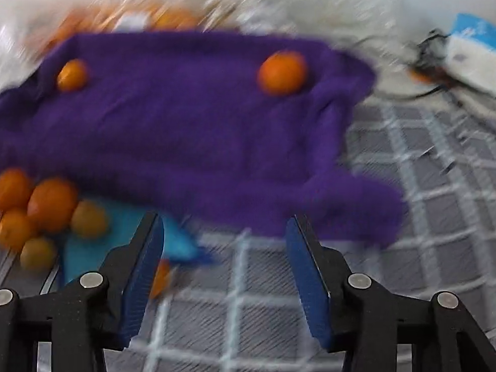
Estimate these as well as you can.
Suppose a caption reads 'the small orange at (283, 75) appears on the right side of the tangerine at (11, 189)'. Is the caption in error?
no
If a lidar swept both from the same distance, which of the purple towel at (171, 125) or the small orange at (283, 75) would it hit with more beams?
the purple towel
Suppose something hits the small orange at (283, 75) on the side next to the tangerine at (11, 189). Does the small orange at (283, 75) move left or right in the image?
right
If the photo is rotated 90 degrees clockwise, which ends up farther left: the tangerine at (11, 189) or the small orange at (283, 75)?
the tangerine
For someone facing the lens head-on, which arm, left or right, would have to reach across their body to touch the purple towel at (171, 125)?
left
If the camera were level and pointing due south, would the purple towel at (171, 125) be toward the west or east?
east
